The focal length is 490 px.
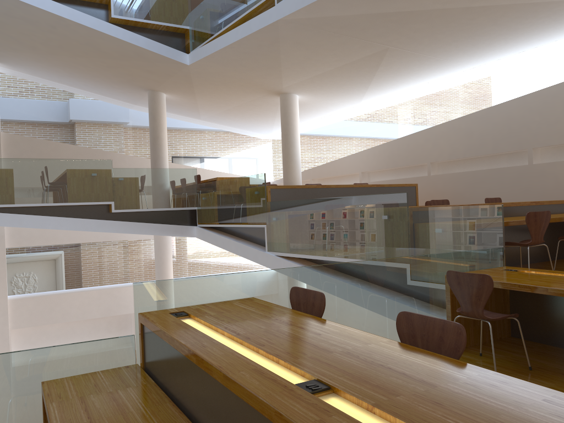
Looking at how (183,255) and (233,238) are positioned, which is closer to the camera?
(233,238)

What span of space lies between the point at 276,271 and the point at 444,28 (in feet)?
17.9

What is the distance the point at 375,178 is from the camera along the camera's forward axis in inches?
458

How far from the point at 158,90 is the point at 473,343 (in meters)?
9.93

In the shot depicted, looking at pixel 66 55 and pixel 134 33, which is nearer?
pixel 134 33

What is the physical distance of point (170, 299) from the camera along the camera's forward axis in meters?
3.07

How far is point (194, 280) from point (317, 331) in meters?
1.13

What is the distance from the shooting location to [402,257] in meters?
3.83

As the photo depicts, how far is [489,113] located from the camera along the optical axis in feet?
28.2

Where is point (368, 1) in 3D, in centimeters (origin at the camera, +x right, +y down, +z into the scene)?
(112, -270, 630)

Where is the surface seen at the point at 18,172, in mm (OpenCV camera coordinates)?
(-4408, -649, 8169)

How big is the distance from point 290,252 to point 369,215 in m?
1.71

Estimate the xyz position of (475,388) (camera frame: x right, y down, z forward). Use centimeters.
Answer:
(60, 54, 151)

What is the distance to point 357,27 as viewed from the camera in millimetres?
7192

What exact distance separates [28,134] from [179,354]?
39.8 ft

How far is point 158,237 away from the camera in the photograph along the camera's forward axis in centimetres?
1196

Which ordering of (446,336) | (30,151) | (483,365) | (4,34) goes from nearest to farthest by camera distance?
1. (446,336)
2. (483,365)
3. (4,34)
4. (30,151)

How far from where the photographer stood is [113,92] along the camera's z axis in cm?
1283

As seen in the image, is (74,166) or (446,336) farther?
(74,166)

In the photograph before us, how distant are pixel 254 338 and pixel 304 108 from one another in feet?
34.8

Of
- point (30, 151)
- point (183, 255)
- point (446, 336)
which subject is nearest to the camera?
point (446, 336)

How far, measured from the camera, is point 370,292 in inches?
146

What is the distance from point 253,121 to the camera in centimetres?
1408
